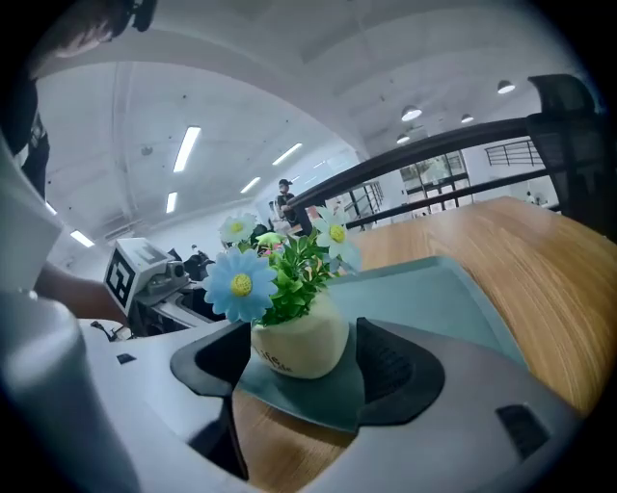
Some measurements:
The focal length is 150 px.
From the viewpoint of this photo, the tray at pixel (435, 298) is 5.8 inches away.
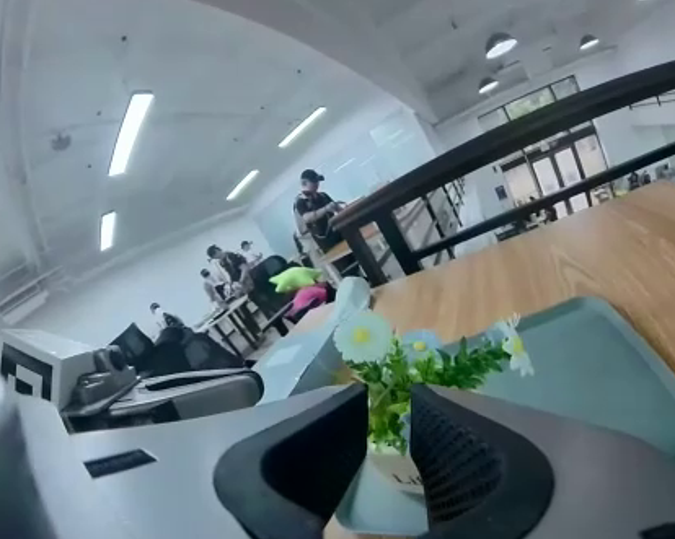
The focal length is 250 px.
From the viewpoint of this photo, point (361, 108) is 178.4 inches away.
